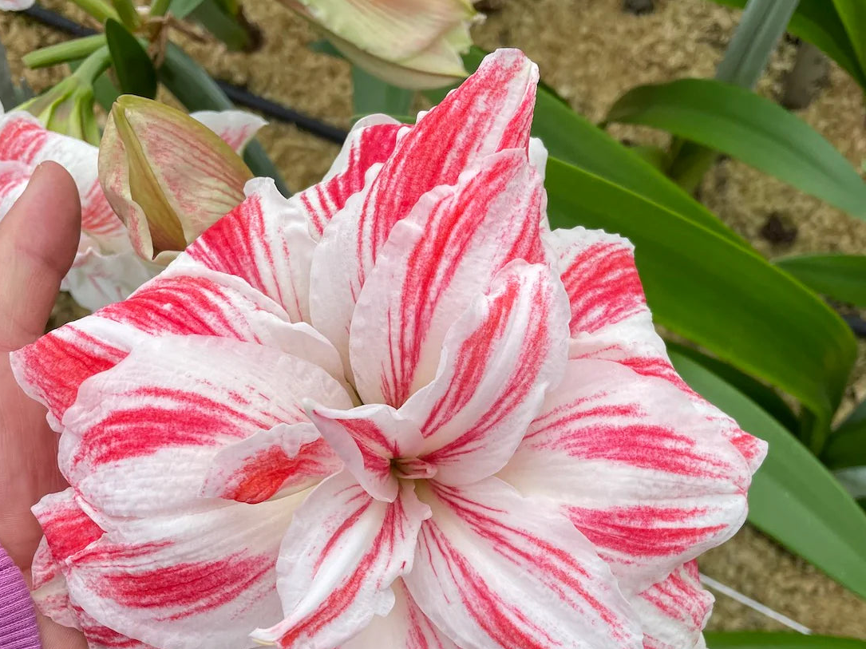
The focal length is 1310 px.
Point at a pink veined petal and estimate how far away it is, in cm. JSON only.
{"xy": [161, 318], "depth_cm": 32.1}
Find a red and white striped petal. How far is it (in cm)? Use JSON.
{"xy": [421, 176], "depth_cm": 32.5}
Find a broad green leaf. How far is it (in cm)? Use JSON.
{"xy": [717, 290], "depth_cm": 47.8}
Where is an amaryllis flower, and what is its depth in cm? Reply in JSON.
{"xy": [386, 476], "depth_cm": 32.4}
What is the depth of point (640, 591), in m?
0.33
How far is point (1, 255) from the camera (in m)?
0.42
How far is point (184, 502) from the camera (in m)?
0.31
